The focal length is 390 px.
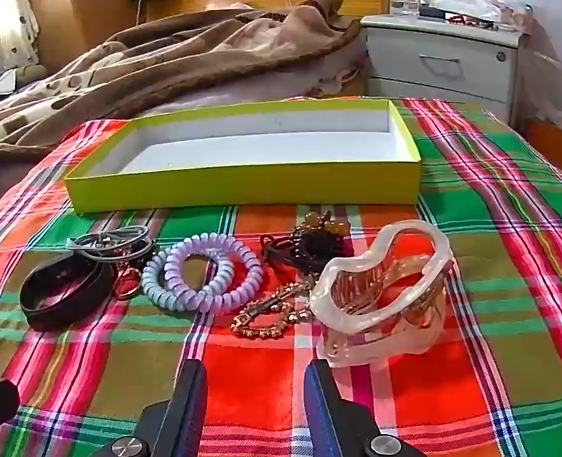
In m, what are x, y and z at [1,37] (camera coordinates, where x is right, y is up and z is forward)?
(-1.760, 1.321, 1.857)

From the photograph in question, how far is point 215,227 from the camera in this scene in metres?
0.264

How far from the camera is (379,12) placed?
1180 mm

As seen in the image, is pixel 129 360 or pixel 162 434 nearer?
pixel 162 434

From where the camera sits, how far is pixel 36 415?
5.69 inches

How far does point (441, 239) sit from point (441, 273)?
39 mm

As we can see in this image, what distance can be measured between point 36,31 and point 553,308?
282.7 centimetres

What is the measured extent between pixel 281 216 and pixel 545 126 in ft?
3.440

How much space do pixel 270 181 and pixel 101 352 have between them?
0.155 m

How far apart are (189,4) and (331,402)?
2.073 meters

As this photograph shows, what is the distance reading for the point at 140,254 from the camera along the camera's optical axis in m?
0.220

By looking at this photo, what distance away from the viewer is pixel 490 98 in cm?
80.8

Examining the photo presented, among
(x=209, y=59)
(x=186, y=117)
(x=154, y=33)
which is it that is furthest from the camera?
(x=154, y=33)

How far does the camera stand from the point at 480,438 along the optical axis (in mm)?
125

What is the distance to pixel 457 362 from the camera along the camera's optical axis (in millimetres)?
160

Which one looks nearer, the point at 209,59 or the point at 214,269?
the point at 214,269

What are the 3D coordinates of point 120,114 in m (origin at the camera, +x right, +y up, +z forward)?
(-0.268, 0.201, 0.614)

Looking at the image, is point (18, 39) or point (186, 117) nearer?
point (186, 117)

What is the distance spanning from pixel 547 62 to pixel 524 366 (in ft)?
3.729

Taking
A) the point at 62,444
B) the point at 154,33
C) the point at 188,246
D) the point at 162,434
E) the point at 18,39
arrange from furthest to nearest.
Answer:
the point at 18,39, the point at 154,33, the point at 188,246, the point at 62,444, the point at 162,434

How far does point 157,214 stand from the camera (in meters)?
0.288

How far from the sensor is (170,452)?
0.072 m

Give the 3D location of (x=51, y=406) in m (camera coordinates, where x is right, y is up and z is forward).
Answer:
(-0.109, -0.082, 0.149)
